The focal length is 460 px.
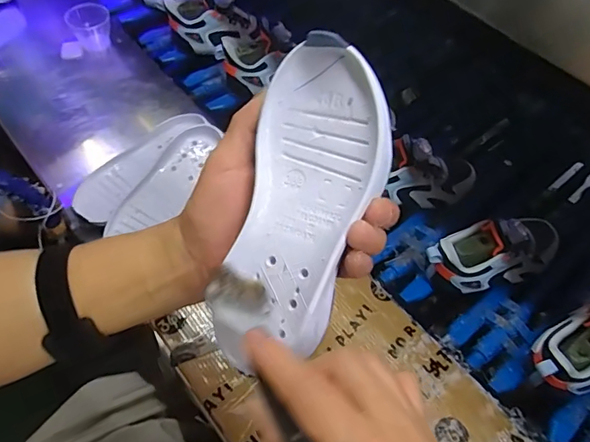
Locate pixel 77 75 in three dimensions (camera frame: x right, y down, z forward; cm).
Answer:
(-32.0, -21.5, 67.8)

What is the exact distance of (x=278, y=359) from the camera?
0.22 meters

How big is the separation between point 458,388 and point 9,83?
0.75 m

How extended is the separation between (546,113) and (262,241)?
0.80 meters

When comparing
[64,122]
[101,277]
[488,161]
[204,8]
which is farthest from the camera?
[488,161]

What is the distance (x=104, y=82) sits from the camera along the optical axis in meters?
0.68

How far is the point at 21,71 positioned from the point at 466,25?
73.6 cm

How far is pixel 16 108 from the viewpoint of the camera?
2.226ft

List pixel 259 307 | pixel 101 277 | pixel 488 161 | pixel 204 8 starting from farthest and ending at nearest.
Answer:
1. pixel 488 161
2. pixel 204 8
3. pixel 101 277
4. pixel 259 307

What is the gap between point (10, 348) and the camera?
30.1cm

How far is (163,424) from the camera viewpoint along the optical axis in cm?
50.2

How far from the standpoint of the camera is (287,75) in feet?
0.92

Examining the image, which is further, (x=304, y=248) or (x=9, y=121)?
(x=9, y=121)

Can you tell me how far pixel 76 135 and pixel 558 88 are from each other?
0.83m

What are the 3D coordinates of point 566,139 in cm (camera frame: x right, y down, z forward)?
(52.2, -15.7, 88.6)

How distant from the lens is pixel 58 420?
19.10 inches

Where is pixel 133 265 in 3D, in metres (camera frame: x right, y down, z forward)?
(-0.109, 0.030, 0.310)

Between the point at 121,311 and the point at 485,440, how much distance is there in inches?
14.16

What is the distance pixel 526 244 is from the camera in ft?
1.79

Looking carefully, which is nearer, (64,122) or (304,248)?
(304,248)

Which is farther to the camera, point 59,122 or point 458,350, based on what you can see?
point 59,122

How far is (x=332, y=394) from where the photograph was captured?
0.20 meters

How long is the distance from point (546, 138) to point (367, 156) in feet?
2.56
